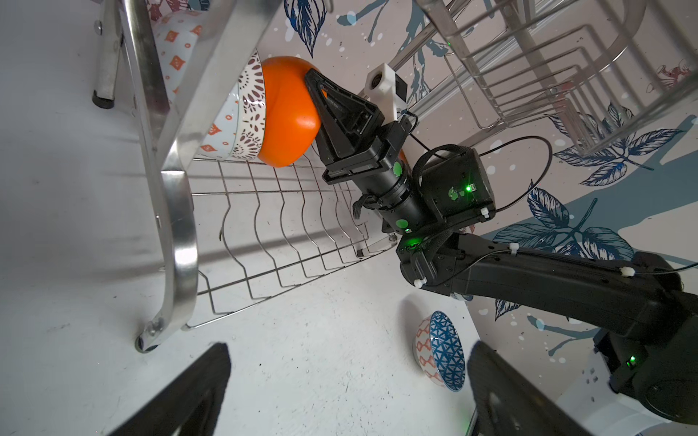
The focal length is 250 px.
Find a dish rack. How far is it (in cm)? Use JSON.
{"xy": [318, 249], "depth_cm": 37.8}
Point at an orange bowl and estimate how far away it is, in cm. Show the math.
Location: (292, 128)
Edge pixels: (266, 111), (317, 113)
Size in pixels = √((317 - 266)² + (113 - 111)²) = 51 px
True size ≈ 4.6 cm
Depth = focal length · true size / size in pixels = 250 · 4.6 / 51 = 22.5 cm
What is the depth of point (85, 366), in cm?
17.7
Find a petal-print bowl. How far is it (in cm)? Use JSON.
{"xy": [236, 132], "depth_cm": 21.6}
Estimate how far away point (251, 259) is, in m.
0.296
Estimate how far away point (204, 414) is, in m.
0.080
